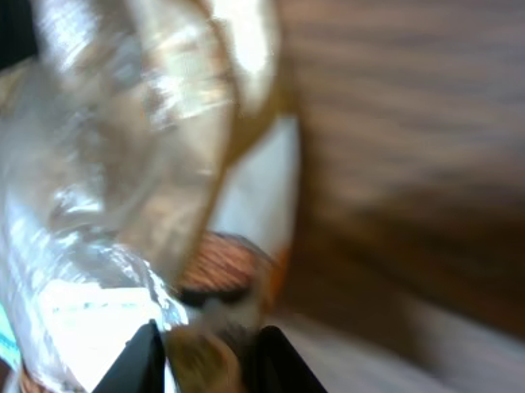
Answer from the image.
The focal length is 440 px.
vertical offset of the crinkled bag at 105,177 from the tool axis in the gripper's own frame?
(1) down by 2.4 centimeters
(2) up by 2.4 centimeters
(2) up by 2.4 centimeters
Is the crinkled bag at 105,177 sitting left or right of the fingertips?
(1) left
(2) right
(1) left
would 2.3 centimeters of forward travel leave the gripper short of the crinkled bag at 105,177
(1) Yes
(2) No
(1) Yes
